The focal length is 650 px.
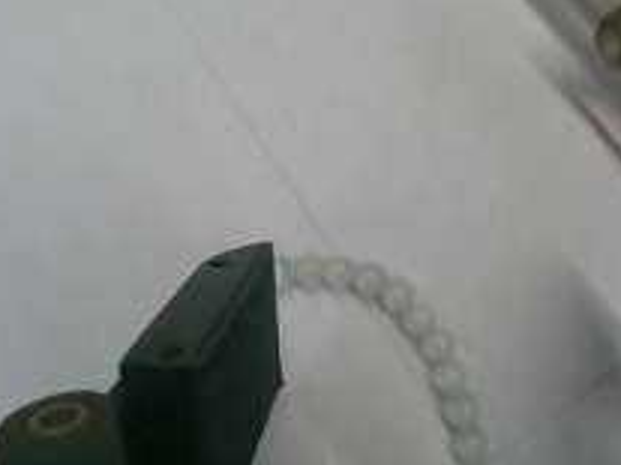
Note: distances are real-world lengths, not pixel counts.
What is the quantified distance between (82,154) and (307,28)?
2.03 inches

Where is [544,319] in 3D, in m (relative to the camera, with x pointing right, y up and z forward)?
(0.042, -0.016, 0.113)

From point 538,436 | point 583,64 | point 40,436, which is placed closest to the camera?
point 40,436

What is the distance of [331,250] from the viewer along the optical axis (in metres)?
0.122

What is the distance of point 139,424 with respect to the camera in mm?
68

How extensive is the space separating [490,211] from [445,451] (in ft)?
0.146

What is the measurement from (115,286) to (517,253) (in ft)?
0.245

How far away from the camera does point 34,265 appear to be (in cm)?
13.0

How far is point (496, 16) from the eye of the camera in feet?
0.438

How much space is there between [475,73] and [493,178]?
2.3cm

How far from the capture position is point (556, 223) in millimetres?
118

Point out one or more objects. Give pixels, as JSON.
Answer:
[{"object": "pale bead bracelet", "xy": [430, 400]}]

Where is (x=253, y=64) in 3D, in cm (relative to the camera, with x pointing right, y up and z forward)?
(-1.1, 3.4, 13.7)

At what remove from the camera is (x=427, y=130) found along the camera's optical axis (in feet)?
0.418

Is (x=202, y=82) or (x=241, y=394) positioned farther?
(x=202, y=82)

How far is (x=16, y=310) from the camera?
0.418ft

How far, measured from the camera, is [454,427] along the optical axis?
0.109 metres

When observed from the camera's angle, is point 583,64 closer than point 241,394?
No
